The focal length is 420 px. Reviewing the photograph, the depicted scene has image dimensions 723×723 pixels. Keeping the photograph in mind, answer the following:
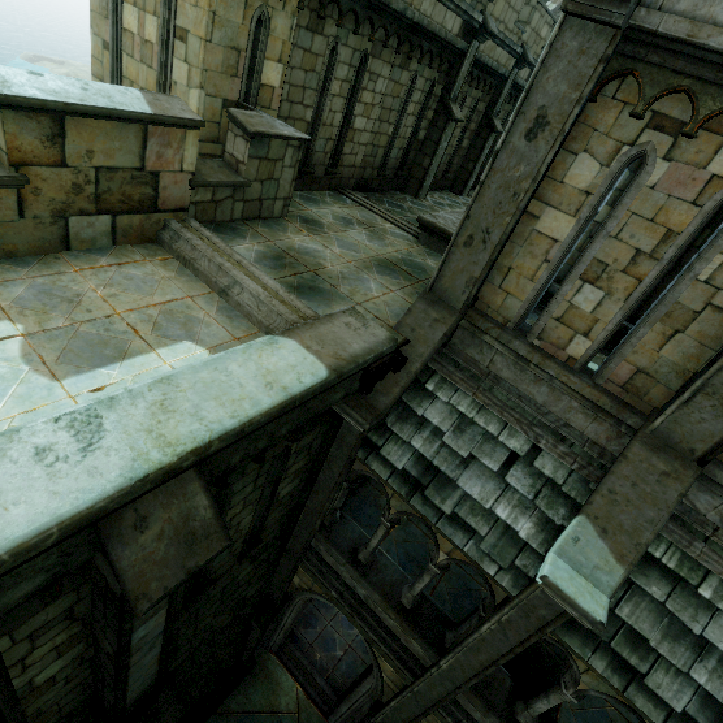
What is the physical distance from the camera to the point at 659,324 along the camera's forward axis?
4.80 m

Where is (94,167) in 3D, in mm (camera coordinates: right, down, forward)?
(-3242, -2363, 4866)

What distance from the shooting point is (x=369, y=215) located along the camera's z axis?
9.83 meters

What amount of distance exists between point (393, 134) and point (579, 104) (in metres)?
7.80

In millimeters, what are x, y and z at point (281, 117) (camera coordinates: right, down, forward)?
(-1570, -4788, 7899)

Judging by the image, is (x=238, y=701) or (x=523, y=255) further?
(x=238, y=701)

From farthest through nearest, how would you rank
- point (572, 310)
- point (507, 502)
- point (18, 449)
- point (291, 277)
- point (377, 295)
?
point (377, 295), point (291, 277), point (507, 502), point (572, 310), point (18, 449)

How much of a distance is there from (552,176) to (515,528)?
4.46 meters

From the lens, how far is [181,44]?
6327mm

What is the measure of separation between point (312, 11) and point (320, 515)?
882cm

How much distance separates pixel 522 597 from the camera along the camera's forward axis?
5302 millimetres

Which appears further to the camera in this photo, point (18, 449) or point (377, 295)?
point (377, 295)

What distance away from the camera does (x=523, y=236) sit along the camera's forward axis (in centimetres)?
532

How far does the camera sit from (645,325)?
486cm

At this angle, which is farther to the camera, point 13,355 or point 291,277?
point 291,277

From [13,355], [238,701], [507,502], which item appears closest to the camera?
[13,355]

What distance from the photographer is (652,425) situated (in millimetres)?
4943

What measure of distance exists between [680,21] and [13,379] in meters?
6.79

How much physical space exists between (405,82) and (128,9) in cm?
612

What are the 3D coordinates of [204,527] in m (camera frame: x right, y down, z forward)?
(-1.20, 1.26, 3.21)

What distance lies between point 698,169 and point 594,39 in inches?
65.8

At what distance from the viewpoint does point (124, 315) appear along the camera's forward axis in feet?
15.4

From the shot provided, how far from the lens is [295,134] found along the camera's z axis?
6882mm
